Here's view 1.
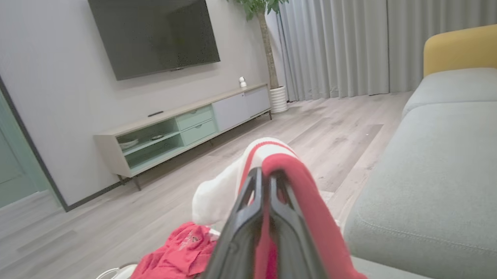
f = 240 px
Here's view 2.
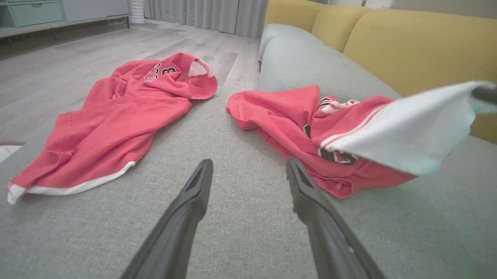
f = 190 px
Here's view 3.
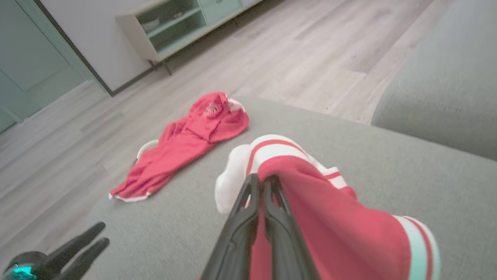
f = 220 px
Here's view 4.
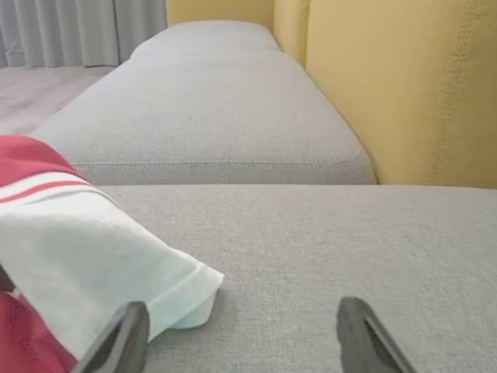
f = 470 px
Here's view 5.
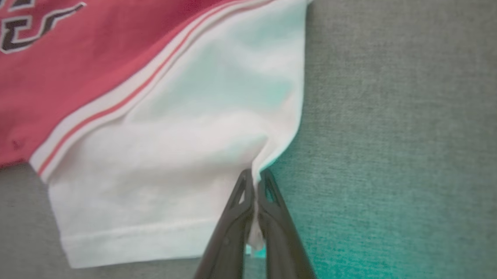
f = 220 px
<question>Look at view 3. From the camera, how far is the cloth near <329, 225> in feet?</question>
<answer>0.3ft</answer>
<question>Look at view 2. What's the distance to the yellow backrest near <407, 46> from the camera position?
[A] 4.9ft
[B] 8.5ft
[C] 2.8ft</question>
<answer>[C]</answer>
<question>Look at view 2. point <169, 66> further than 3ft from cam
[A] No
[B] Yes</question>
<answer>[A]</answer>
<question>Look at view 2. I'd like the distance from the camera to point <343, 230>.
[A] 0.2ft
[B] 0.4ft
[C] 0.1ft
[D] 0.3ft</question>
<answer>[A]</answer>
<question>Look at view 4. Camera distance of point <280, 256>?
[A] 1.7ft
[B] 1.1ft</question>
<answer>[B]</answer>
